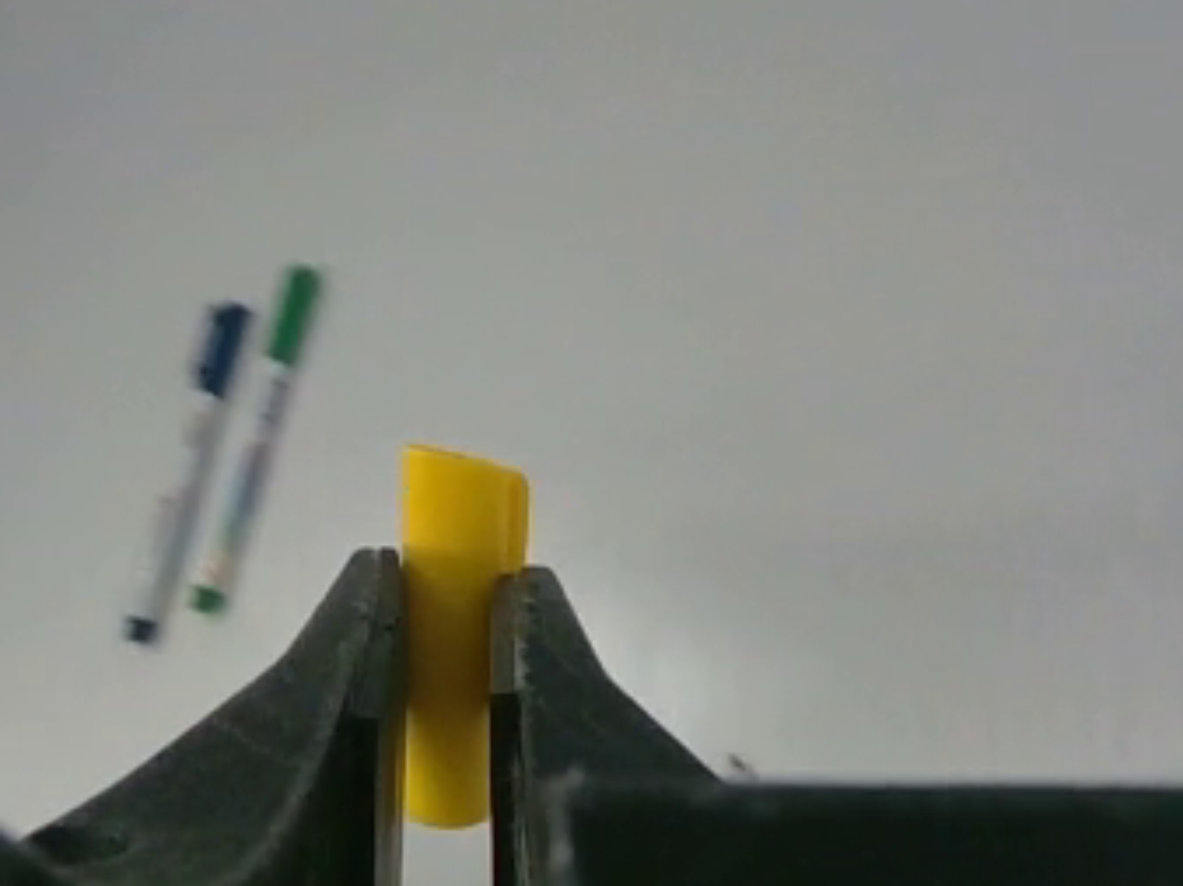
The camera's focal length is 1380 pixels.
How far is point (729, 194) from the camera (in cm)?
46.5
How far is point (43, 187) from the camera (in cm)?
67.2
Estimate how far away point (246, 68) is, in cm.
63.5
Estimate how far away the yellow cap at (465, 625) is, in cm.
14.7
